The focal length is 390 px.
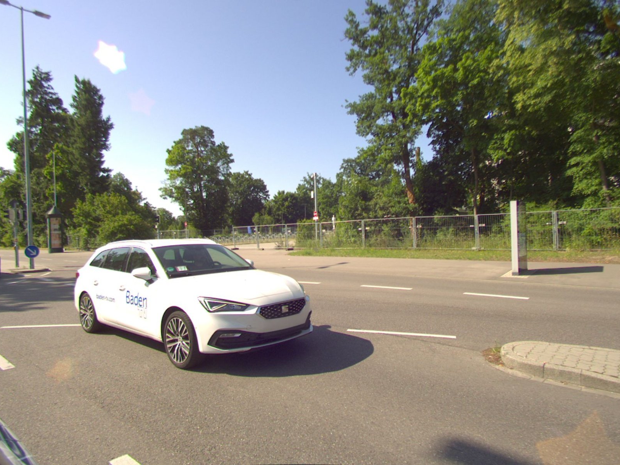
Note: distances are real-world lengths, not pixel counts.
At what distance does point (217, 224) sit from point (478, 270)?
63461mm

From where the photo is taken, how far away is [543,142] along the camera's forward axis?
25.7 m

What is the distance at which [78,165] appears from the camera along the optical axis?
53980mm

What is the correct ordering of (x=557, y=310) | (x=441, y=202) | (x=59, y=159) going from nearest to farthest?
(x=557, y=310) < (x=441, y=202) < (x=59, y=159)

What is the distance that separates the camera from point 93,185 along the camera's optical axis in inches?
2186

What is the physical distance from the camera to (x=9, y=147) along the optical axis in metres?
64.7

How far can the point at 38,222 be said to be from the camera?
67367 millimetres

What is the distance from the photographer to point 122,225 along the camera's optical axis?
142ft

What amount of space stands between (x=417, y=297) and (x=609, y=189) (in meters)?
15.8

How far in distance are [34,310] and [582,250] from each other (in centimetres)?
2054

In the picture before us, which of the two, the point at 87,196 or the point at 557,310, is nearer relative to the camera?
the point at 557,310

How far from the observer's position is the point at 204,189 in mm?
68705

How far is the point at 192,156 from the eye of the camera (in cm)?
7007

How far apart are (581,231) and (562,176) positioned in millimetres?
3891

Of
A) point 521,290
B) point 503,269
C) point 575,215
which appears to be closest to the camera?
point 521,290

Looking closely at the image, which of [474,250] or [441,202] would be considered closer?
[474,250]

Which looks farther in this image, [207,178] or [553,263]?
[207,178]

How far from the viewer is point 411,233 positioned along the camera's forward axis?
25410 millimetres

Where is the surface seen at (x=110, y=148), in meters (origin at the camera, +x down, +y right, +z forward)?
(-12.14, -29.62, 56.66)

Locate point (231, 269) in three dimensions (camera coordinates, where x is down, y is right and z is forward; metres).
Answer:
(0.57, -1.24, 6.13)

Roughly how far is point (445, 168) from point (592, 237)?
29.9 ft

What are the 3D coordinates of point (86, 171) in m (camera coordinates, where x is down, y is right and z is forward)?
(-8.50, -32.20, 54.96)

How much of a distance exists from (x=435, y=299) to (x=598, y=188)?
1555 cm
